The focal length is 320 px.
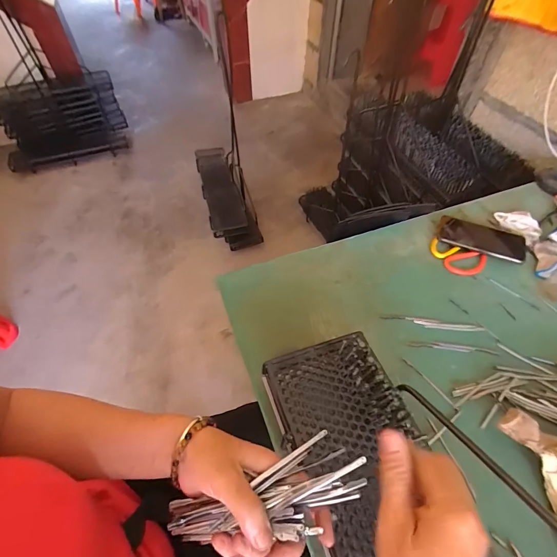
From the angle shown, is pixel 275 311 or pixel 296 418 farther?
pixel 275 311

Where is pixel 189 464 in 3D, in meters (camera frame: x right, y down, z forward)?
(-0.079, 0.165, 0.281)

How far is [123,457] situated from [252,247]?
125.1 cm

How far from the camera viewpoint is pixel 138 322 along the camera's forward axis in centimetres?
124.4

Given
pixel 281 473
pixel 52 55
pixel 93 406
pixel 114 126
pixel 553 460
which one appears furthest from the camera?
pixel 114 126

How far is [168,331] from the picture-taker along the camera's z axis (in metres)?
1.206

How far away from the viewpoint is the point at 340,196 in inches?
59.74

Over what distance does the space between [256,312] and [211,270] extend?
0.817 m

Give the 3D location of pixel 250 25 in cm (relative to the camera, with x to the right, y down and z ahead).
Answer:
(-17.4, -154.7, 194.2)

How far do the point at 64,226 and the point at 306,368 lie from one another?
1.853 metres

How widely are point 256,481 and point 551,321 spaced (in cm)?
58.7

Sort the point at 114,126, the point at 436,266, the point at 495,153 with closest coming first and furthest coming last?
the point at 436,266 < the point at 495,153 < the point at 114,126

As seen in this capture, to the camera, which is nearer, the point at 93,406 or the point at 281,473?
the point at 281,473

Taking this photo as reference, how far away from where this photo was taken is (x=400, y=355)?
20.38 inches

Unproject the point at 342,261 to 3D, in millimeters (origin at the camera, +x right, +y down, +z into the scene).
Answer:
(127, -33, 631)

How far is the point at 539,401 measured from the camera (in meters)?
0.473

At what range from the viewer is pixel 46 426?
30.9cm

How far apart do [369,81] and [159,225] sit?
1.764 m

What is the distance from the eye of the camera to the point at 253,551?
242 millimetres

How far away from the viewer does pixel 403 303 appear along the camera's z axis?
1.869 feet

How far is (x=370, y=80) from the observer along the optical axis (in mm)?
2206

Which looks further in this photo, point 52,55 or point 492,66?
point 52,55

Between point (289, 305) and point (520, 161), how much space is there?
0.989 m
